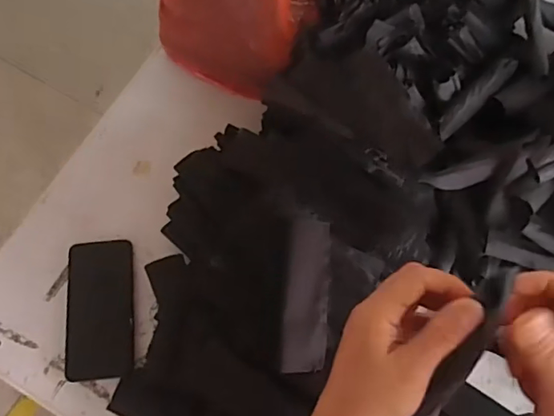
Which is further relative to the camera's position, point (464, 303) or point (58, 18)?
point (58, 18)

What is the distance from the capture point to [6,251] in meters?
0.660

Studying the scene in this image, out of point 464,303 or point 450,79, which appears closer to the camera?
point 464,303

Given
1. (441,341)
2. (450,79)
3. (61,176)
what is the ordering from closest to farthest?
(441,341) → (450,79) → (61,176)

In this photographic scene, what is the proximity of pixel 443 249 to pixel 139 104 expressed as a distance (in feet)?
1.458

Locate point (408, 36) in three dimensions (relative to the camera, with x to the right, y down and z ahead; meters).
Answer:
(0.161, -0.210, 0.633)

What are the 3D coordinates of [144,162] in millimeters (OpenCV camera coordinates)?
(-179, -61, 700)

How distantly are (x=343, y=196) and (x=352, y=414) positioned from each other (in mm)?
289

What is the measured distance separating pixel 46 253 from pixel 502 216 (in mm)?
565

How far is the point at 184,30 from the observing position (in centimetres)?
67.3

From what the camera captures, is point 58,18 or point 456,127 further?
point 58,18

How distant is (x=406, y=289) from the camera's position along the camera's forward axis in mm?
337

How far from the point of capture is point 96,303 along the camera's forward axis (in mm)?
632

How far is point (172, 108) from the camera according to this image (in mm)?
710

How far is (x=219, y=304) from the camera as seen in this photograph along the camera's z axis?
553mm

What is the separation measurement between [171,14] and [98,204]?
0.265m

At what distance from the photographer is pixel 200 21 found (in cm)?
64.9

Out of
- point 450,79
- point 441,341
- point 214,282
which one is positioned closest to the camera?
point 441,341

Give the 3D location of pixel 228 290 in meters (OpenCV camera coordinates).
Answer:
(-0.051, 0.088, 0.551)

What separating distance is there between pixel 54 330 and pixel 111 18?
7.311 ft

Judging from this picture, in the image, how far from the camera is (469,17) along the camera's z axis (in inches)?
25.30

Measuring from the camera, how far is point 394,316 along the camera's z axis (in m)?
0.330

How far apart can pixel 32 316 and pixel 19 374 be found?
0.068 metres
